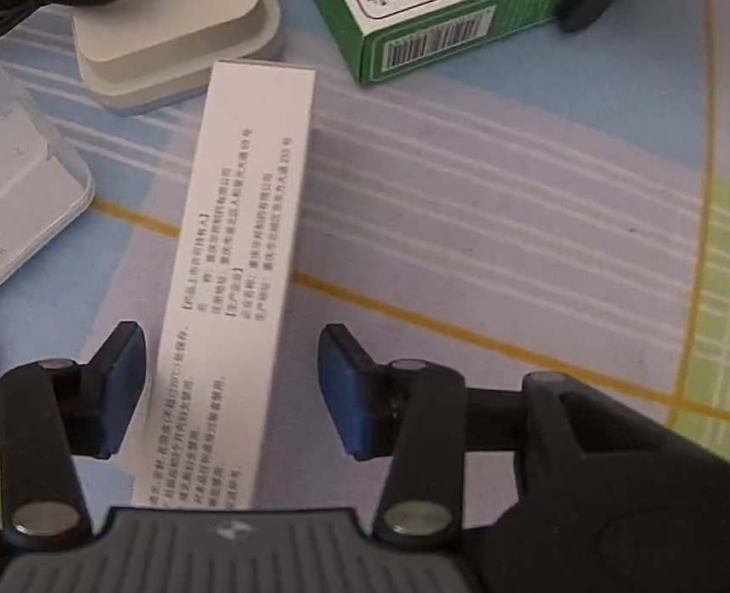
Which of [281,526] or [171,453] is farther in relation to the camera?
[171,453]

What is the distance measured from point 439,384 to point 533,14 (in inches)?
5.53

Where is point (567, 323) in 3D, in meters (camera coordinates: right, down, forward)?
(0.060, 0.009, 0.182)

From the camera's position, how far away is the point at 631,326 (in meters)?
0.183

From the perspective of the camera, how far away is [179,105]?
0.603 feet

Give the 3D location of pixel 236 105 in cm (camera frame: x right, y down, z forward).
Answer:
(-3.0, -4.5, 14.6)

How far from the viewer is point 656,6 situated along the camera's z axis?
0.203 m

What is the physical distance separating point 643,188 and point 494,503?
10.6cm

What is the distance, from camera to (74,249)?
173mm

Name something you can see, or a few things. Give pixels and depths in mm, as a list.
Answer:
- long white box (246, 254): 140 mm

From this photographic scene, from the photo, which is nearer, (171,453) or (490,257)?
(171,453)

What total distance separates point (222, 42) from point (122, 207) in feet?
0.187

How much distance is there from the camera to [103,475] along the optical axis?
162mm

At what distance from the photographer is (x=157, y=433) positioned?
13.3cm

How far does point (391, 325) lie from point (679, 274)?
3.75 inches

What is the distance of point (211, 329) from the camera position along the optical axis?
137 mm

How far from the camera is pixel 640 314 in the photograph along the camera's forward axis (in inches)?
7.25

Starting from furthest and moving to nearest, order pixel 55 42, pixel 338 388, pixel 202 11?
pixel 55 42, pixel 202 11, pixel 338 388
